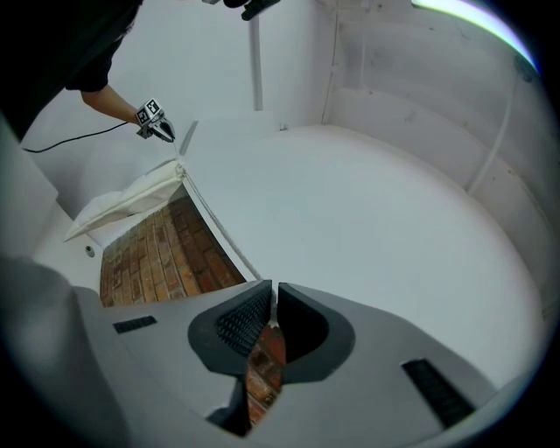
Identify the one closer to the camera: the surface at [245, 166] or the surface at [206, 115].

the surface at [245, 166]

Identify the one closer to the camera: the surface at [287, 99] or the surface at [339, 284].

the surface at [339, 284]

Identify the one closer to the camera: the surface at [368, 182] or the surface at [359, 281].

the surface at [359, 281]

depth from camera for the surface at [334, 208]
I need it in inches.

~15.1 inches

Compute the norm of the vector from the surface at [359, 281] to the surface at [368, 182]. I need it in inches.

~17.8 inches

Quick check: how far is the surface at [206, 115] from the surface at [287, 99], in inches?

~29.3 inches

